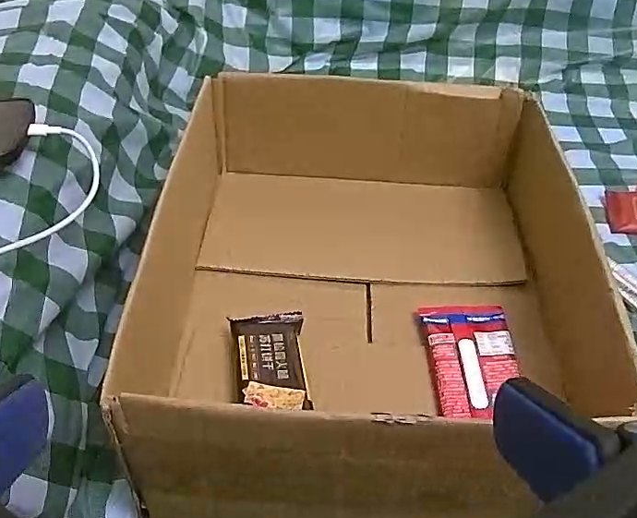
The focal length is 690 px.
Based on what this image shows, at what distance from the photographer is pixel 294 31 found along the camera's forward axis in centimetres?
80.5

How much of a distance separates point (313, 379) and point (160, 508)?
0.140 meters

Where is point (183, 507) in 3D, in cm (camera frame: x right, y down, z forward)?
(-7.6, 14.5, 37.5)

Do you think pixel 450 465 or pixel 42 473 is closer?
pixel 450 465

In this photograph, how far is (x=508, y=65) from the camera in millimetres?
812

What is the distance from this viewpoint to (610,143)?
28.86 inches

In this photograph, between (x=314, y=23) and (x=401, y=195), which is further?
(x=314, y=23)

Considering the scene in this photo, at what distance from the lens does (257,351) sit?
453 millimetres

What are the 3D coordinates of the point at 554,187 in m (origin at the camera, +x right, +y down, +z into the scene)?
(0.180, -0.052, 0.500)

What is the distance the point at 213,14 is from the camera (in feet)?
2.514

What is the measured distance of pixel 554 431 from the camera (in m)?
0.113

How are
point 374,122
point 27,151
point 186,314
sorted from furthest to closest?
1. point 374,122
2. point 186,314
3. point 27,151

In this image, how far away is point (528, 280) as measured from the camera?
1.751 feet

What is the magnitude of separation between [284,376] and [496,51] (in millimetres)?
562

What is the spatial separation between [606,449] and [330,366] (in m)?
0.380

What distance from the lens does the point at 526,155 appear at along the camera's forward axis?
566 millimetres

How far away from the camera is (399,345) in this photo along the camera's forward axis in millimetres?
489

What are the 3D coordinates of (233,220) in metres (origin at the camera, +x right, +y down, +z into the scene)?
(-0.072, -0.033, 0.580)

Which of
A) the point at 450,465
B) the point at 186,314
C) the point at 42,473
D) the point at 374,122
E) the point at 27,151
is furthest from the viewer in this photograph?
the point at 374,122

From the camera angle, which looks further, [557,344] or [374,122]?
[374,122]

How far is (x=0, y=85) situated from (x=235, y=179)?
228mm

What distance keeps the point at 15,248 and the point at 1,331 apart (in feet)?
0.161

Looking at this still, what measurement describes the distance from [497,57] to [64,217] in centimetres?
58.4
